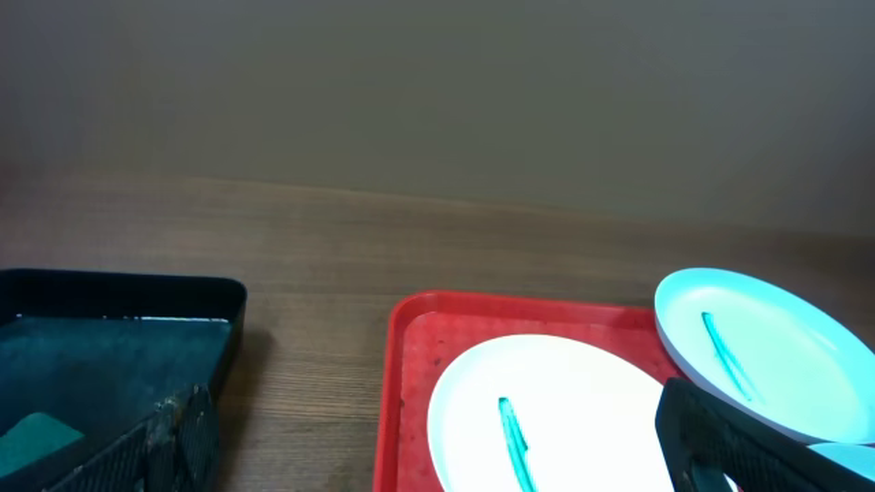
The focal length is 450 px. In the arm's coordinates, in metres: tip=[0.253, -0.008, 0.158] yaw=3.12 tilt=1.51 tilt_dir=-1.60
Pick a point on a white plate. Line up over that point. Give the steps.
White plate: at (584, 397)
Where the gripper would land: below the image
Offset right in the image ≈ 0.131 m
Offset up in the image ≈ 0.163 m
Image right, in the arm's axes = (cos(yaw), sin(yaw)) = (cos(3.12), sin(3.12)) = (-1.000, 0.022)
Image up, in the arm's axes = (-sin(yaw), cos(yaw)) = (-0.022, -1.000)
Move = offset right * image right + offset up * image up = 0.131 * (-1.000, 0.022) + 0.163 * (-0.022, -1.000) = (-0.135, -0.160) m
Target = tip + move = (0.253, -0.008) + (-0.135, -0.160) = (0.118, -0.168) m
Distance to move = sqrt((-0.135)^2 + (-0.160)^2) = 0.209 m
Lined up before moving (within 0.02 m)? 0.209 >= 0.02, so no
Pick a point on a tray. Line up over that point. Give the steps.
Tray: at (442, 321)
Where the gripper would land: below the image
Offset right in the image ≈ 0.026 m
Offset up in the image ≈ 0.236 m
Image right, in the arm's axes = (cos(yaw), sin(yaw)) = (cos(3.12), sin(3.12)) = (-1.000, 0.022)
Image up, in the arm's axes = (-sin(yaw), cos(yaw)) = (-0.022, -1.000)
Move = offset right * image right + offset up * image up = 0.026 * (-1.000, 0.022) + 0.236 * (-0.022, -1.000) = (-0.031, -0.235) m
Target = tip + move = (0.253, -0.008) + (-0.031, -0.235) = (0.222, -0.243) m
Distance to move = sqrt((-0.031)^2 + (-0.235)^2) = 0.237 m
Lined up before moving (within 0.02 m)? 0.237 >= 0.02, so no
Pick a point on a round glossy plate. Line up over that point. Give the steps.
Round glossy plate: at (797, 380)
Where the gripper would land: below the image
Offset right in the image ≈ 0.326 m
Offset up in the image ≈ 0.200 m
Image right, in the arm's axes = (cos(yaw), sin(yaw)) = (cos(3.12), sin(3.12)) = (-1.000, 0.022)
Image up, in the arm's axes = (-sin(yaw), cos(yaw)) = (-0.022, -1.000)
Move = offset right * image right + offset up * image up = 0.326 * (-1.000, 0.022) + 0.200 * (-0.022, -1.000) = (-0.330, -0.193) m
Target = tip + move = (0.253, -0.008) + (-0.330, -0.193) = (-0.077, -0.201) m
Distance to move = sqrt((-0.330)^2 + (-0.193)^2) = 0.382 m
Lined up before moving (within 0.02 m)? 0.382 >= 0.02, so no
